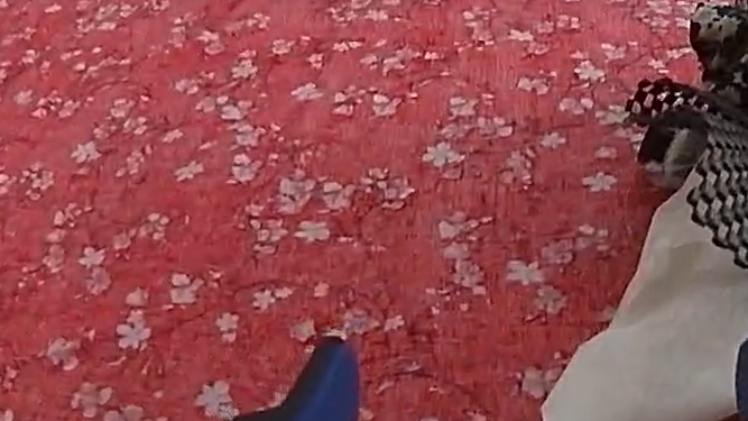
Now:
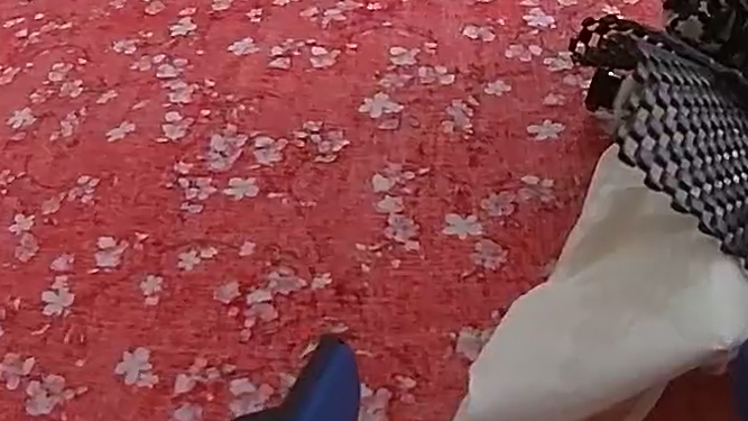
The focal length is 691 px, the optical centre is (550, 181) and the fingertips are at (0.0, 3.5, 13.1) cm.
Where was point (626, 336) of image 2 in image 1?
[683, 380]
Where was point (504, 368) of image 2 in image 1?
[573, 408]
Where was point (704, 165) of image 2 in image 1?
out of view
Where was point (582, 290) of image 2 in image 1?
[644, 337]
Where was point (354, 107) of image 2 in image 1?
[418, 155]
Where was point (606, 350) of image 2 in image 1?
[665, 393]
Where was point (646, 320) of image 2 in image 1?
[701, 366]
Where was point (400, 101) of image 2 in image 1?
[462, 151]
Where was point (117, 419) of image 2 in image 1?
out of view
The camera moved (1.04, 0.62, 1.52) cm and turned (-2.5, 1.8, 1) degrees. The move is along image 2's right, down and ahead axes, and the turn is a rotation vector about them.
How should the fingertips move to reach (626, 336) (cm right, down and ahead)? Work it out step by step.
In image 1: (683, 380)
Lens distortion: too large to triangulate
Depth by eye ≈ 12.5 cm
Right of the camera = (x − centre x) × depth ÷ focal length = (626 − 550) × 12.5 ÷ 691 = 1.4 cm
Down from the camera = (y − centre y) × depth ÷ focal length = (336 − 181) × 12.5 ÷ 691 = 2.8 cm
From the fingertips = (right, down, depth) − fingertips = (1.4, 2.8, 12.5) − (0.0, 3.5, 13.1) = (1.4, -0.7, -0.6) cm
Would closing now pinch that exact spot? yes
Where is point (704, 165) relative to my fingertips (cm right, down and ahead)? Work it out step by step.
In image 1: out of view, so can't triangulate
Depth by eye ≈ 14.7 cm
Right of the camera = (x − centre x) × depth ÷ focal length = (704 − 550) × 14.7 ÷ 691 = 3.3 cm
Down from the camera = (y − centre y) × depth ÷ focal length = (165 − 181) × 14.7 ÷ 691 = -0.3 cm
From the fingertips = (right, down, depth) − fingertips = (3.3, -0.3, 14.7) − (0.0, 3.5, 13.1) = (3.3, -3.8, 1.6) cm
Would closing now pinch that exact spot? no
